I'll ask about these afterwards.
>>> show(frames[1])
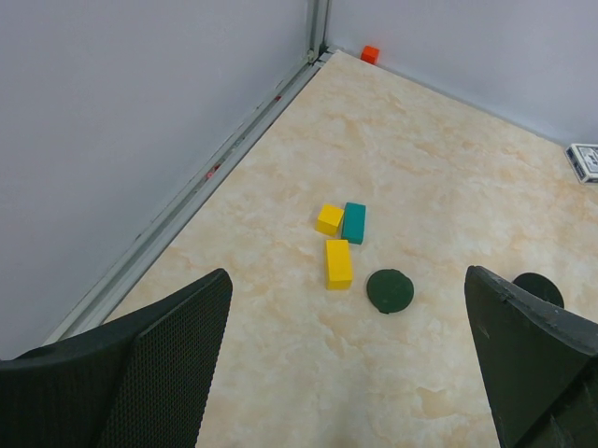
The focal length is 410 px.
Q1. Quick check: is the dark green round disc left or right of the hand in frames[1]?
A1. Right.

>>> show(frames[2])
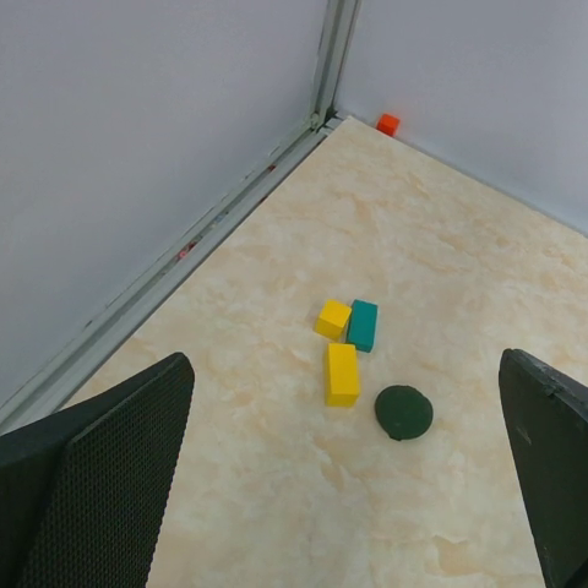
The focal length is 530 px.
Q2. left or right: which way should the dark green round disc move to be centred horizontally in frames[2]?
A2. Left.

